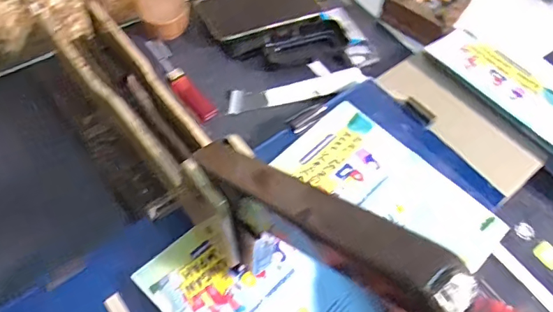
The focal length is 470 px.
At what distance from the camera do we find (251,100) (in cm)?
58.0

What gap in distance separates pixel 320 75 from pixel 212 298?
33.2 centimetres

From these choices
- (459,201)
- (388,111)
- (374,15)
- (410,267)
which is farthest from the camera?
(374,15)

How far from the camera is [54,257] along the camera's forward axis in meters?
0.451

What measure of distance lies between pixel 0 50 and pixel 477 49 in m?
0.597

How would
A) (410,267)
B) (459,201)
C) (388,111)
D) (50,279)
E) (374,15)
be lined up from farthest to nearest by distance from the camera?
(374,15), (388,111), (459,201), (50,279), (410,267)

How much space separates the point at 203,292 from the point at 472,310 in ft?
0.727

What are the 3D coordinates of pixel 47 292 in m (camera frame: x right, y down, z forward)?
(-0.205, 0.122, 0.418)

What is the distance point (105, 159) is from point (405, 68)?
37.9cm

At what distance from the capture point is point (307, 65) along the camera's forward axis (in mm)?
619

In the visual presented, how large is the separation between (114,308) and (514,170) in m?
0.443

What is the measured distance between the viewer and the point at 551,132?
0.539 meters

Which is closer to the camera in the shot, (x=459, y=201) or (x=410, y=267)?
(x=410, y=267)

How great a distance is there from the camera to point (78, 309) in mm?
409

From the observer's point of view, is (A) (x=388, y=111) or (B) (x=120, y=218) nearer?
(B) (x=120, y=218)

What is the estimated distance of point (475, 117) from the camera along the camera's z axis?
0.559m

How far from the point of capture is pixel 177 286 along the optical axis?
41.0cm

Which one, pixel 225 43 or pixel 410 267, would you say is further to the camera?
pixel 225 43

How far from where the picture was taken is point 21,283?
1.426 ft

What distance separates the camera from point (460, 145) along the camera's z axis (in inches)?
21.14

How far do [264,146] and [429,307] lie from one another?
345 mm

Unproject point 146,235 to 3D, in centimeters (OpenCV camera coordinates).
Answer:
(-12.5, 7.6, 45.1)

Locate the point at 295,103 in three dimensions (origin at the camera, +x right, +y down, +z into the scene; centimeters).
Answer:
(2.3, -6.3, 57.0)
